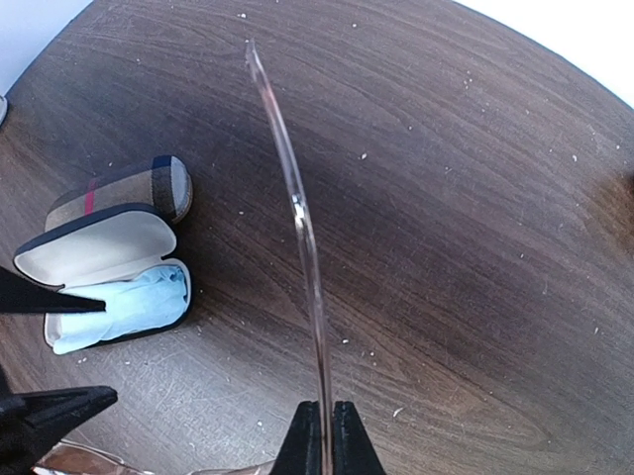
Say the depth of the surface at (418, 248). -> 25.4 cm
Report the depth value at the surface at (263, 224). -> 26.6 cm
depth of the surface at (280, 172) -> 27.9 cm
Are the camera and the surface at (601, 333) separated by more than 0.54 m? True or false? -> false
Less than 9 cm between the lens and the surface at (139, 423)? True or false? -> false
